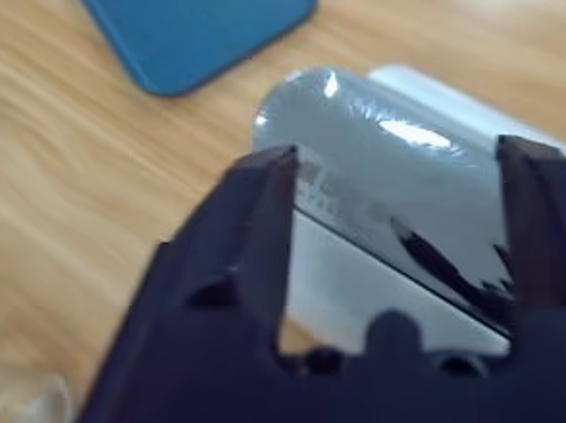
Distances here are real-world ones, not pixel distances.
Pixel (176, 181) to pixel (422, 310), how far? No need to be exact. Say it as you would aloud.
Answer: Three hundred nineteen millimetres.
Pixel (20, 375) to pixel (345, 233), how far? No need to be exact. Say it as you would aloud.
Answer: Three hundred thirty-nine millimetres.
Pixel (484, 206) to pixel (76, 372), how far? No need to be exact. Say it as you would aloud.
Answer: Three hundred forty-three millimetres.
